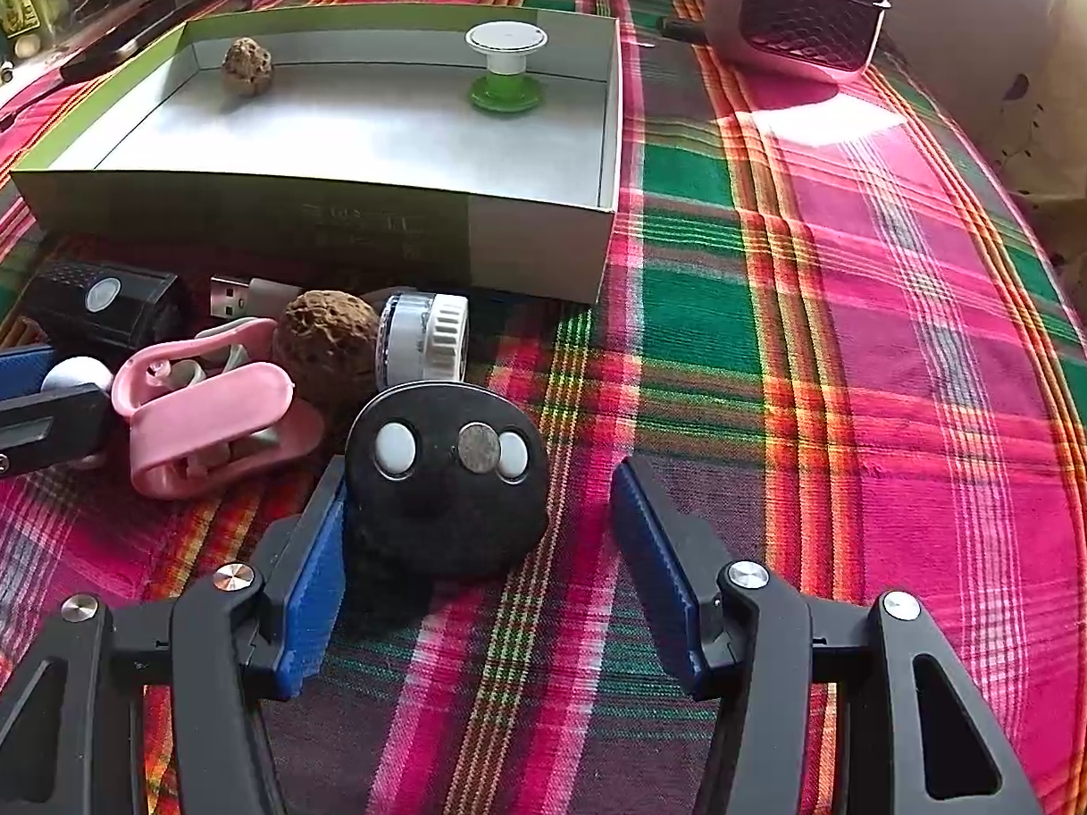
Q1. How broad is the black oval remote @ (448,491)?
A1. 42 mm

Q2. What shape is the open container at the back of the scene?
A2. It is a shallow rectangle with low upright sides.

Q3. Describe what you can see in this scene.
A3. A gripper with blue pads reaches over a brightly coloured plaid cloth, with a rounded black object between its jaws. To the left is a cluster of small items, including a pink clip, a brown rough-textured ball and a USB connector. Behind them is a shallow open box holding another brown lump and a green and white object.

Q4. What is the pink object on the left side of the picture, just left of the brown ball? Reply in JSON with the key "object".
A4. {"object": "pink clip"}

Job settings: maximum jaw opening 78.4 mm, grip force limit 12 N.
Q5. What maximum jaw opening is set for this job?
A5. The maximum jaw opening is set to 78.4 mm.

